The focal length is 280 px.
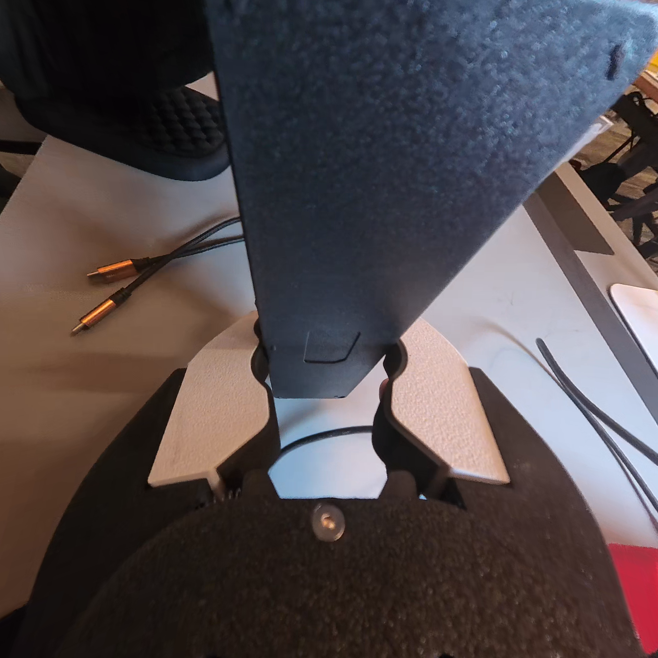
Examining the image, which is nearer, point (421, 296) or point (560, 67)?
point (560, 67)

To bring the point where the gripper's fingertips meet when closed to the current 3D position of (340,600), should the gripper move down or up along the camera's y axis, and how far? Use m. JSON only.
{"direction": "down", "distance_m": 0.049}

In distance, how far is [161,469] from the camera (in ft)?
0.203

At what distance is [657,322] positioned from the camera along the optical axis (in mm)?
347

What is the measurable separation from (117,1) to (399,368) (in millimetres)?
305

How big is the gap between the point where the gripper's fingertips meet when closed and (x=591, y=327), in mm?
345

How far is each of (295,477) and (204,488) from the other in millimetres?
125

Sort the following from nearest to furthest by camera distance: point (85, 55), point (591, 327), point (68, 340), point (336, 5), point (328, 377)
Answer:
point (336, 5) → point (328, 377) → point (68, 340) → point (85, 55) → point (591, 327)

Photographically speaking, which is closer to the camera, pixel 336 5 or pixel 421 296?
pixel 336 5

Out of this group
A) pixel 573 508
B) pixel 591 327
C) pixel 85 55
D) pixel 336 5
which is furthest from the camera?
pixel 591 327

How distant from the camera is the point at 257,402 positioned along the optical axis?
0.078 meters

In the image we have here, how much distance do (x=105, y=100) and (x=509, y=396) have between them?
1.471ft

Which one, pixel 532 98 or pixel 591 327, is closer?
pixel 532 98

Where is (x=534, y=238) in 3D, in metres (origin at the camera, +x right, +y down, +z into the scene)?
(0.276, -0.121, 0.371)

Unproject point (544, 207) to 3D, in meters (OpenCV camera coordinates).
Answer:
(0.328, -0.184, 0.420)

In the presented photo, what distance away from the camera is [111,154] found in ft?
0.801

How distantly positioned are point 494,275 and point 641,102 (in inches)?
76.58

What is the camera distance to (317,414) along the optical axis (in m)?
0.192

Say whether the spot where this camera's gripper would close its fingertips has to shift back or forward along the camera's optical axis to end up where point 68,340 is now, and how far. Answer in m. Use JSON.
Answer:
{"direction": "forward", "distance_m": 0.029}

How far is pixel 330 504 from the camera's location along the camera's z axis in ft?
0.171

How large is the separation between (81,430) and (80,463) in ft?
0.056

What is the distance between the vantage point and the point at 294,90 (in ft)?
0.113

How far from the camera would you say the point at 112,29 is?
0.652 ft

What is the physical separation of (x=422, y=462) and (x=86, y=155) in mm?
348

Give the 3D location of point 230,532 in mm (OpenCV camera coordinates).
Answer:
(-17, 36, 48)

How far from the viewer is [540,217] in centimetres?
40.2

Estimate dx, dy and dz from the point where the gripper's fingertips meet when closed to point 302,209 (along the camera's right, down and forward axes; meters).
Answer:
(-0.004, -0.013, -0.094)
